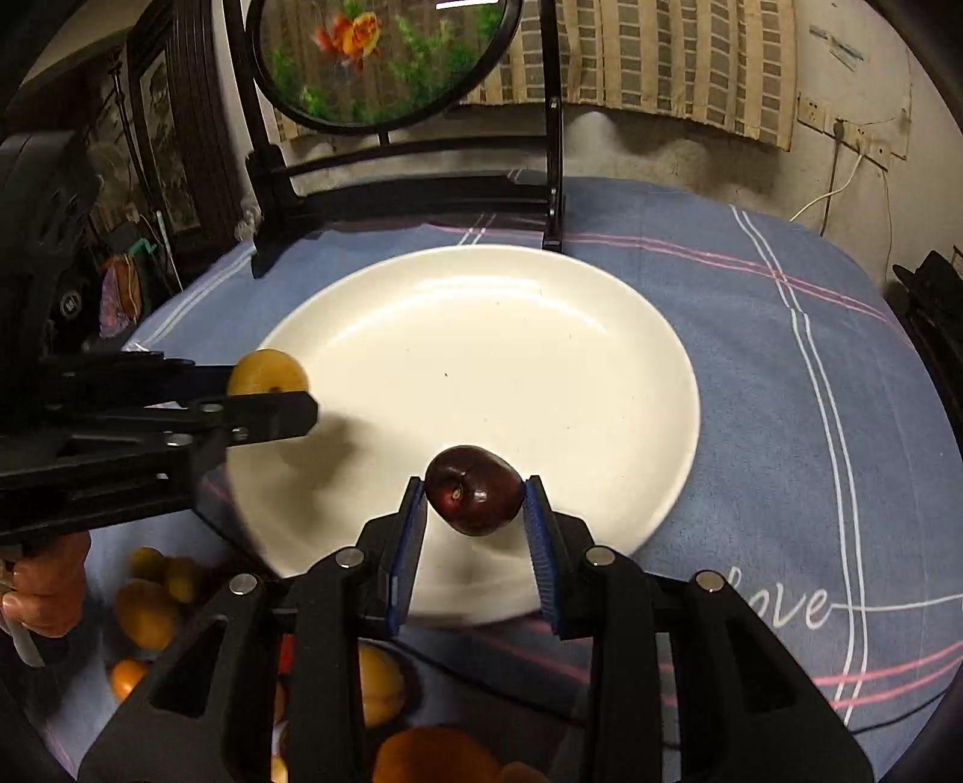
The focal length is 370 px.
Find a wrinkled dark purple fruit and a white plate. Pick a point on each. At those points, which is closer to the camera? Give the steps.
Wrinkled dark purple fruit: at (473, 488), depth ~ 10.7 cm
White plate: at (533, 357), depth ~ 21.6 cm
Compare the depths: 10.7 < 21.6
Closer: wrinkled dark purple fruit
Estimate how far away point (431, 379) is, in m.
0.217
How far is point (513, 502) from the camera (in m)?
0.110
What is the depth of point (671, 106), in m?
0.554
